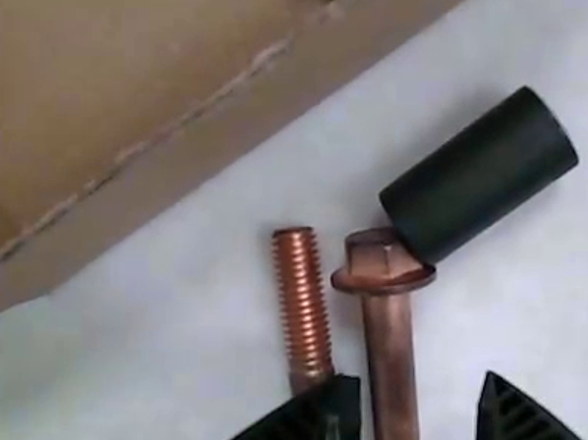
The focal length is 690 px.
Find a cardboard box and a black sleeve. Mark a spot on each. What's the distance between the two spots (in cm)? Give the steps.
Cardboard box: at (119, 72), depth ≈ 14.8 cm
Black sleeve: at (480, 174), depth ≈ 12.8 cm
Difference across the image ≈ 7.9 cm
Depth difference = 14.8 - 12.8 = 2.0 cm
Total distance = √(difference across the image² + depth difference²) = √(7.9² + 2.0²) = 8.1 cm
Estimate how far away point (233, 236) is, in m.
0.15
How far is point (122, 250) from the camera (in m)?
0.15
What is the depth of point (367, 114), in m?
0.14
